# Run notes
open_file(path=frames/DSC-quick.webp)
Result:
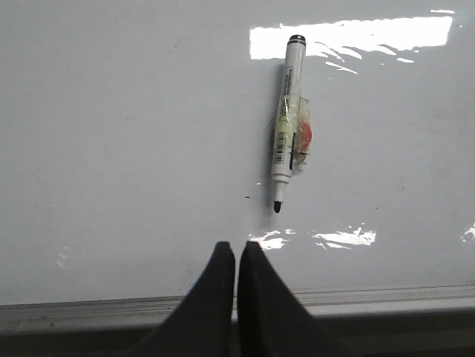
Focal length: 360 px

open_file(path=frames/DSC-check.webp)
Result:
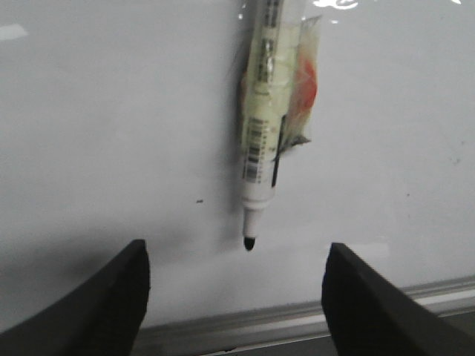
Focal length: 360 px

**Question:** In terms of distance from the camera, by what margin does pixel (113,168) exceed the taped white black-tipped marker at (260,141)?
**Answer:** 0.9 inches

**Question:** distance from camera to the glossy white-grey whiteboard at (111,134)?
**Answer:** 5.8 inches

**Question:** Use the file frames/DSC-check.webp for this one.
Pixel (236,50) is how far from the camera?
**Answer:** 5.5 inches

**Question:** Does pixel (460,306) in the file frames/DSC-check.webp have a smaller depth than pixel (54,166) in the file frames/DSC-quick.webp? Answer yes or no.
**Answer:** yes

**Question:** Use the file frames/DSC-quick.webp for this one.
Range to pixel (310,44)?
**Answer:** 12.0 inches

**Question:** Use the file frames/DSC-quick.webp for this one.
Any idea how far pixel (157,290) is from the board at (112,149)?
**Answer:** 4.3 inches

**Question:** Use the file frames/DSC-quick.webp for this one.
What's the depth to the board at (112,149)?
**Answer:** 10.9 inches

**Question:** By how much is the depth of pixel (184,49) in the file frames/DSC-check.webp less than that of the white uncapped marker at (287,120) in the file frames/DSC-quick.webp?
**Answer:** 4.9 inches

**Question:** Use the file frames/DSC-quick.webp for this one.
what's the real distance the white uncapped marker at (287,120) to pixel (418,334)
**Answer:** 7.1 inches

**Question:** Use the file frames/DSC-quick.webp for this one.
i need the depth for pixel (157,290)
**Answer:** 10.1 inches

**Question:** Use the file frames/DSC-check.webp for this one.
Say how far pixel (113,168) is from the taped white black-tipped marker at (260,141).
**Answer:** 2.6 inches

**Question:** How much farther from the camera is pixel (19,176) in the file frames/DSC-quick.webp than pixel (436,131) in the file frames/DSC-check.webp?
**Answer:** 4.1 inches

